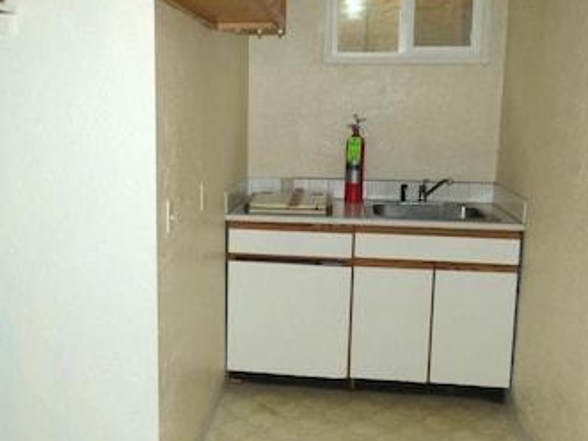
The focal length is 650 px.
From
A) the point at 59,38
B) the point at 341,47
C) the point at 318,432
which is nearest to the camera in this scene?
the point at 59,38

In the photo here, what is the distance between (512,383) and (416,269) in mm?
686

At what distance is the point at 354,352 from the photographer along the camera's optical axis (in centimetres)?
312

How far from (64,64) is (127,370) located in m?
0.95

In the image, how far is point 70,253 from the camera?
1.95 meters

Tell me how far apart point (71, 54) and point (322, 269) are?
5.29 feet

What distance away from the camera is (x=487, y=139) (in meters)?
3.55

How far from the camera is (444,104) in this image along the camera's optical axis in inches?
139

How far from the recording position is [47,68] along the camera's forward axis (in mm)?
1858

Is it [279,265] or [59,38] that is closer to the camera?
[59,38]

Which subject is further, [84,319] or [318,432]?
[318,432]

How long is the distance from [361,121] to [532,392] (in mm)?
1617

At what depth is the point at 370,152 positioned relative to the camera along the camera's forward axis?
3.62m

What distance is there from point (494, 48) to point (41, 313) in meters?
2.63

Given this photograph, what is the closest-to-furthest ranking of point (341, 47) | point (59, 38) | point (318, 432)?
point (59, 38) < point (318, 432) < point (341, 47)

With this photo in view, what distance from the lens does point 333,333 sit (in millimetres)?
3110

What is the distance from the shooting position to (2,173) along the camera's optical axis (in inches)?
75.5

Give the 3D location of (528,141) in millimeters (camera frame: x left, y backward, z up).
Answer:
(-1028, -2920, 351)

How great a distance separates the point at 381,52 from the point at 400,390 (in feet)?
5.81

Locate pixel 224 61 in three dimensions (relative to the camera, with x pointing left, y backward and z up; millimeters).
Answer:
(314, -2868, 713)

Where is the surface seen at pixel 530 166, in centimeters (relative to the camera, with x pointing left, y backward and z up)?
(-102, -289, 24)

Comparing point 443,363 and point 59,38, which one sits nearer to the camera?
point 59,38

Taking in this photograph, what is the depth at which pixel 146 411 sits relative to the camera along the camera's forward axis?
202cm
